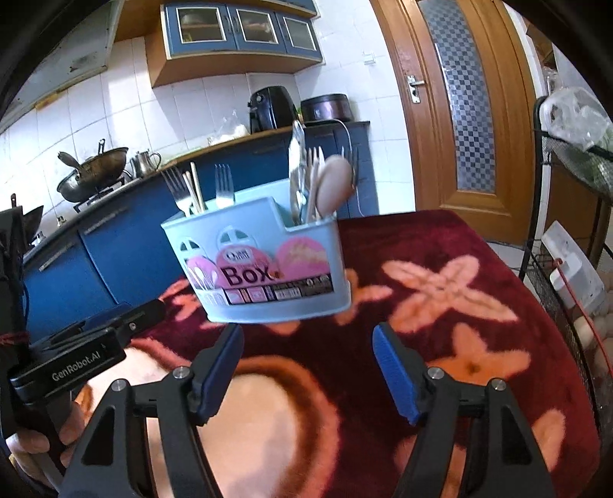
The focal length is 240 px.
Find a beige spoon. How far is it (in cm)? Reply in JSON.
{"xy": [335, 189], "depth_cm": 17.6}
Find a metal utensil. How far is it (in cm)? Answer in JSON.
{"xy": [224, 187], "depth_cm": 25.6}
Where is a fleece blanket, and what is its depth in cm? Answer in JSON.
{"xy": [307, 422], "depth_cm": 14.5}
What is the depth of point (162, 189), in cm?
59.9
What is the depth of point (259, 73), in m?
1.194
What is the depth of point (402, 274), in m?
0.284
